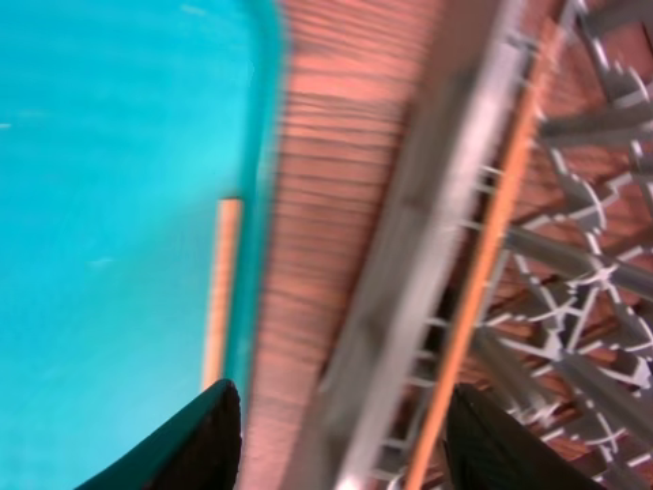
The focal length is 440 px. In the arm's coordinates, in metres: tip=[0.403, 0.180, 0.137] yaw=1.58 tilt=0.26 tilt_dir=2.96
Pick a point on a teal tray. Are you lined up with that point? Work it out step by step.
Teal tray: pixel (93, 102)
Going straight down, the gripper lands at: (329, 263)
Error right in the image ≈ -0.117 m
Error up in the image ≈ 0.082 m
Image right, in the arm's axes = (cos(yaw), sin(yaw)) = (cos(1.58), sin(1.58)) = (-0.009, 1.000)
Image up, in the arm's axes = (-sin(yaw), cos(yaw)) = (-1.000, -0.009)
Move = error right * image right + error up * image up = -0.117 * (-0.009, 1.000) + 0.082 * (-1.000, -0.009) = (-0.081, -0.118) m
New position = tip + move = (0.403, 0.180) + (-0.081, -0.118) = (0.322, 0.062) m
Distance to move = sqrt((-0.081)^2 + (-0.118)^2) = 0.143 m
Lined up (within 0.02 m)? 0.143 >= 0.02, so no
